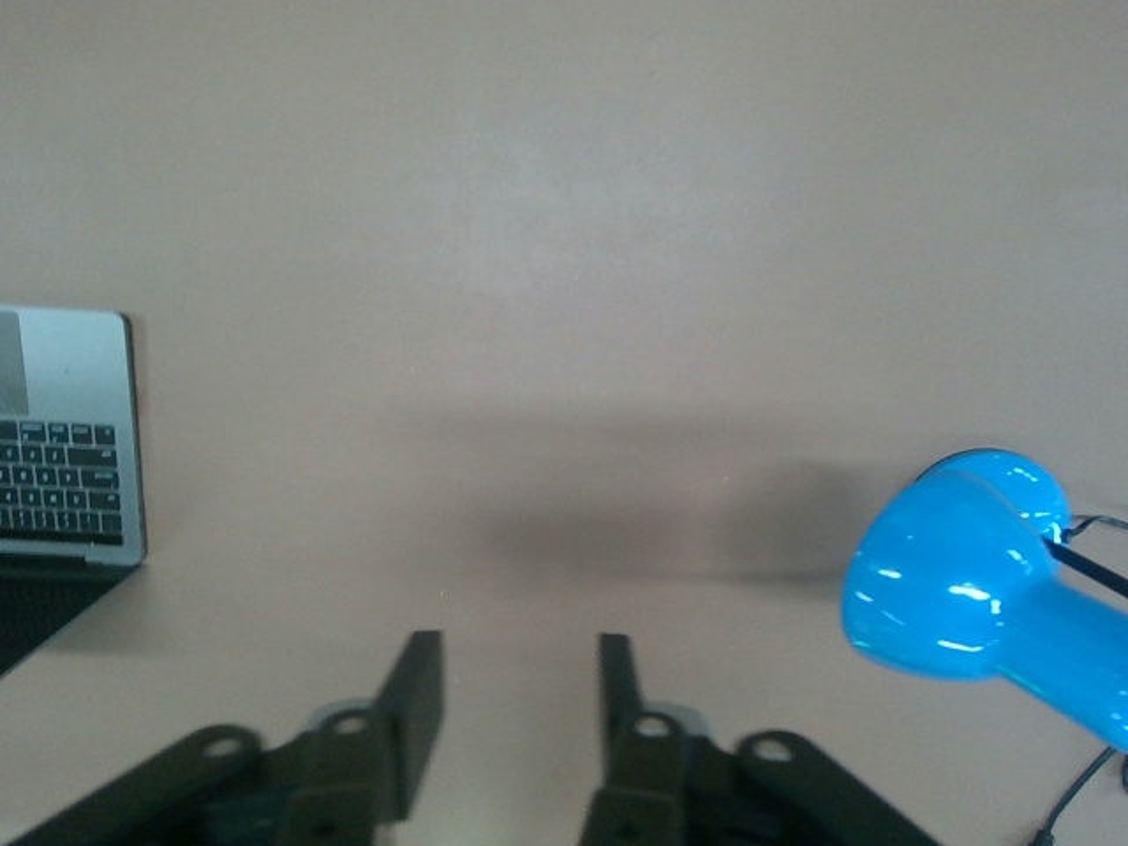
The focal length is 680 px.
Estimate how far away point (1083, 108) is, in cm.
50.4
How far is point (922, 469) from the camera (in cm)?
55.6
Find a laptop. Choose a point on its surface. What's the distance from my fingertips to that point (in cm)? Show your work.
Where the fingertips would meet: pixel (523, 674), depth ≈ 16.4 cm
Laptop: pixel (73, 515), depth ≈ 56.2 cm
Ahead = object depth − fingertip depth = 56.2 − 16.4 = 39.8 cm
Right of the fingertips ≈ -40.1 cm
Down from the fingertips ≈ 1.5 cm
Total distance = √(ahead² + right² + down²) = √(39.8² + (-40.1)² + 1.5²) = 56.5 cm
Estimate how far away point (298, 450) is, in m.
0.558
